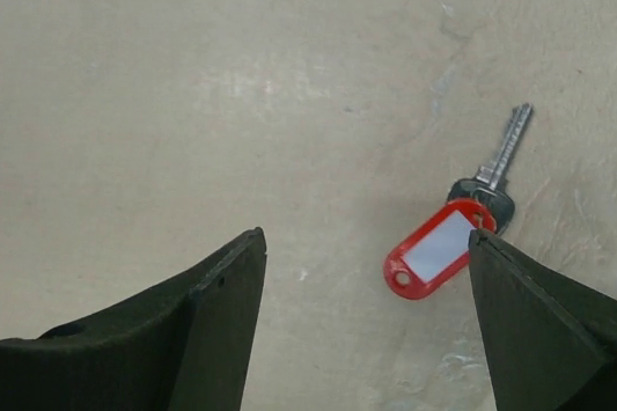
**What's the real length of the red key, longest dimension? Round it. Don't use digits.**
Two inches

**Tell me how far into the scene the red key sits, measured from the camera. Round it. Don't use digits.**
Seven inches

